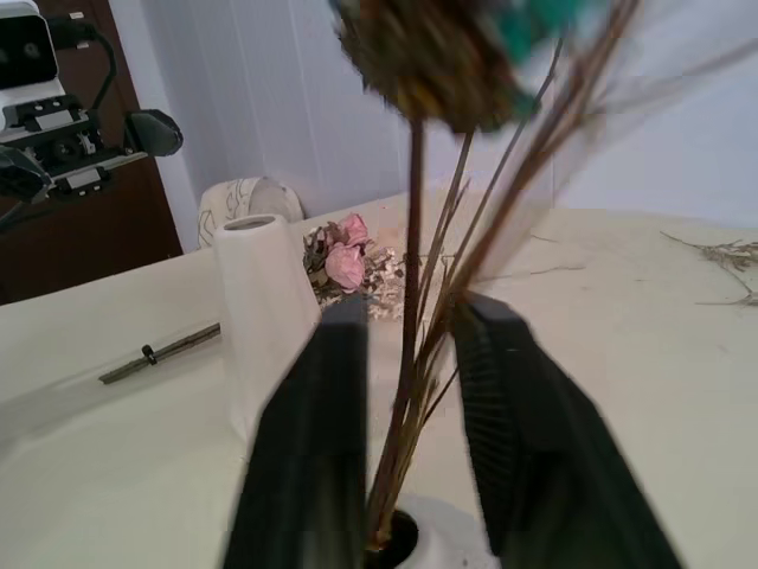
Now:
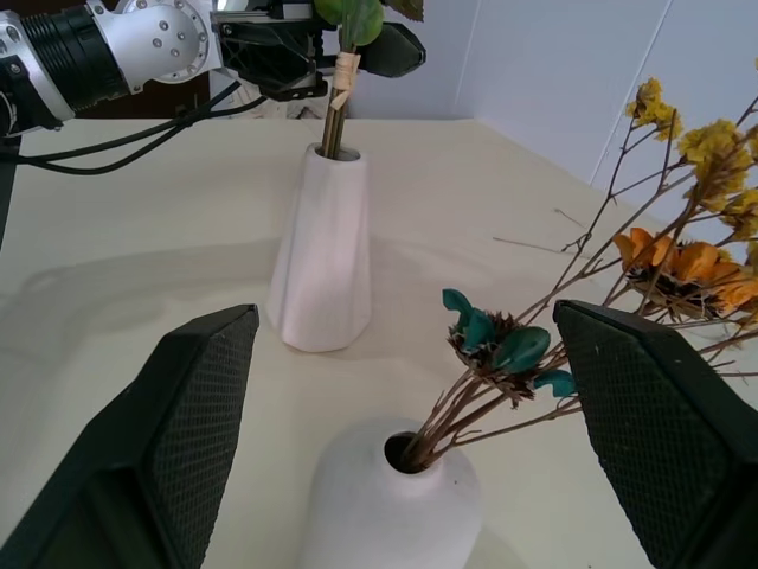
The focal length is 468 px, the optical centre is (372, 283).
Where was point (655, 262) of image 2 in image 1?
moved
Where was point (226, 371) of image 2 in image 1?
on the gripper
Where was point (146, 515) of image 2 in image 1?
on the gripper
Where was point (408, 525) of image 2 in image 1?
out of view
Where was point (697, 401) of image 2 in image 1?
on the gripper
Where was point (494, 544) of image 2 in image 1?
out of view
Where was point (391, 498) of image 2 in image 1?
out of view
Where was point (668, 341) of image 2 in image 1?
on the gripper
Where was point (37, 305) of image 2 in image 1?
out of view
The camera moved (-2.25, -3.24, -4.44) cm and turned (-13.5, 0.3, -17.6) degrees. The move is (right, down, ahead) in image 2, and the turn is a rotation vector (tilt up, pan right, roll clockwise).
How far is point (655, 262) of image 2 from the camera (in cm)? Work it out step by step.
Same point in image 1: it moved, so can't triangulate
Estimated depth ≈ 14.1 cm
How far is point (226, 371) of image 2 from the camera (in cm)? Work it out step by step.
Same point in image 1: it moves with the camera, so can't triangulate
Estimated depth ≈ 8.2 cm
